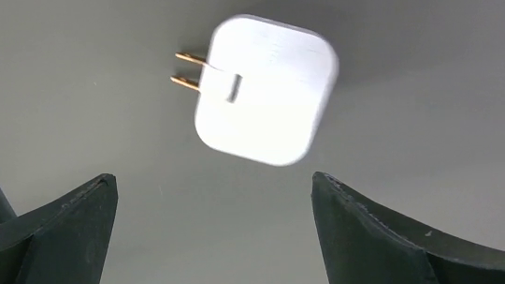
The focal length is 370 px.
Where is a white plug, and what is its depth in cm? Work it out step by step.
Pixel: (268, 73)
Opposite edges: (232, 153), (269, 20)
Size in pixels = √((269 - 232)² + (153 - 20)²) = 138 px
Actual size ≈ 6.6 cm
Distance = focal length × actual size / size in pixels = 370 × 6.6 / 138 = 17.7 cm
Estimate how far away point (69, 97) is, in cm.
20.4
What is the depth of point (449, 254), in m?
0.069
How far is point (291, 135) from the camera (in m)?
0.176
